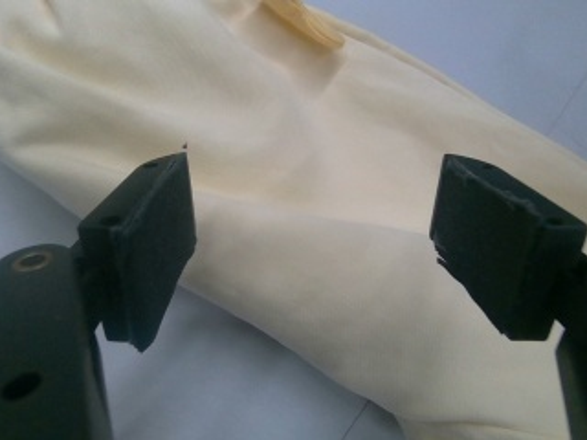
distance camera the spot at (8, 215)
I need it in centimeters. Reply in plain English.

Measured from the camera, the spot at (8, 215) is 14.4 centimeters away.

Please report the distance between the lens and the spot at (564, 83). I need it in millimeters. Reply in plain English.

Seen from the camera, the spot at (564, 83) lies at a depth of 278 millimeters.

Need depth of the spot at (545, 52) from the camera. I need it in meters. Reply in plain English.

Along the camera's viewing axis, the spot at (545, 52) is 0.291 meters out.

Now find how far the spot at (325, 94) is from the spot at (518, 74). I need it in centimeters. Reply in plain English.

Measured in 3D, the distance from the spot at (518, 74) to the spot at (325, 94) is 15.5 centimeters.

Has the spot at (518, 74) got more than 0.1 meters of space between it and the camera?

Yes

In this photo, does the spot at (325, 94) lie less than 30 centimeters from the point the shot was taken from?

Yes

